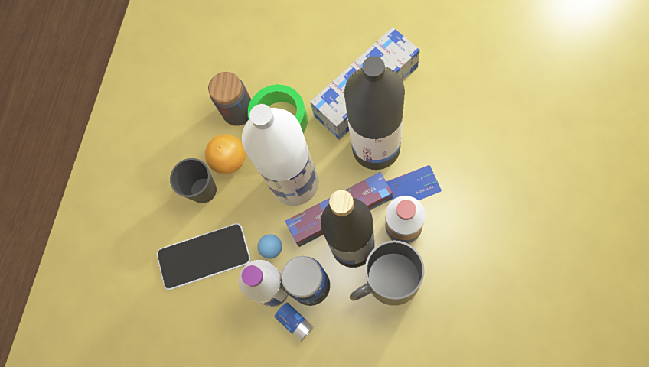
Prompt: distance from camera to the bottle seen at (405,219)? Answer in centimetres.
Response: I'd estimate 91.8 centimetres.

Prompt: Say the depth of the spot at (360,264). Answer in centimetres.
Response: That's 100.3 centimetres.

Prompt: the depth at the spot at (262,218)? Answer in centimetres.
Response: It's about 106.6 centimetres away.

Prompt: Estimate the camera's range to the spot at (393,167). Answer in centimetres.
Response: About 106.9 centimetres.

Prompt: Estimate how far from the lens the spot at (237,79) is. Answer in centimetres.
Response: Estimated at 102.9 centimetres.

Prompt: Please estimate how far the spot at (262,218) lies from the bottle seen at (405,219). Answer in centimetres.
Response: The distance is about 27.8 centimetres.

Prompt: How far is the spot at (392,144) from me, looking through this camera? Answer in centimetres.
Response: Its depth is about 97.2 centimetres.

